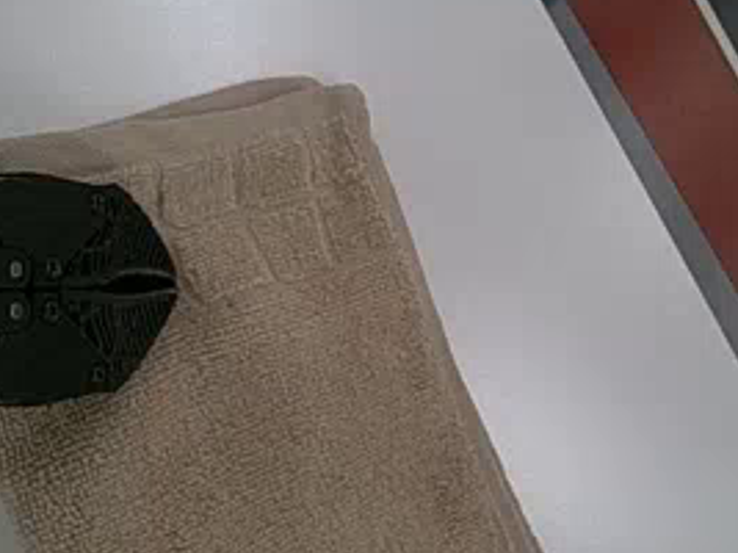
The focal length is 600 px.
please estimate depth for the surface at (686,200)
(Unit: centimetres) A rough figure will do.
About 188 centimetres.
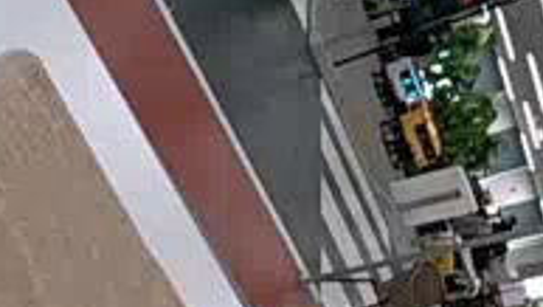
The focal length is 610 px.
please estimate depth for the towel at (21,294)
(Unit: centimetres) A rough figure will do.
About 38 centimetres.
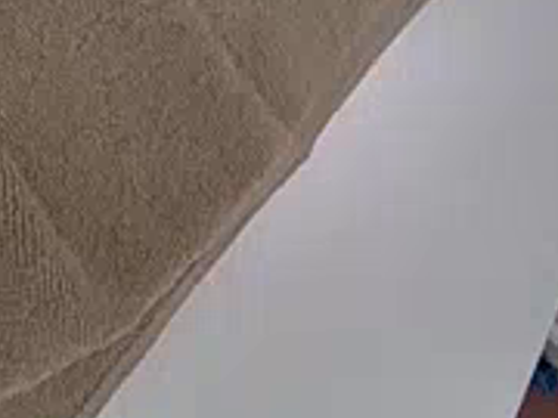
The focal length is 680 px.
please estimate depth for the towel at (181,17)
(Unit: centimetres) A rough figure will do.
About 25 centimetres.
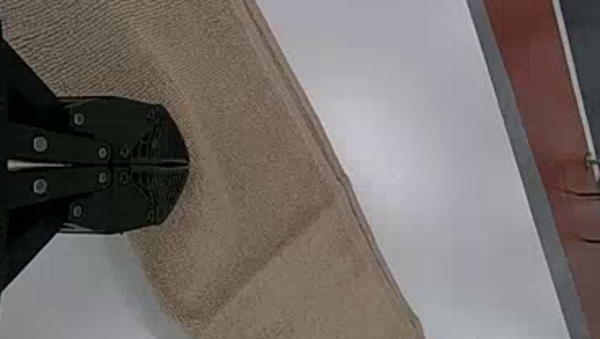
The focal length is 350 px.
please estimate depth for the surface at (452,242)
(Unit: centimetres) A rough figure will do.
About 42 centimetres.
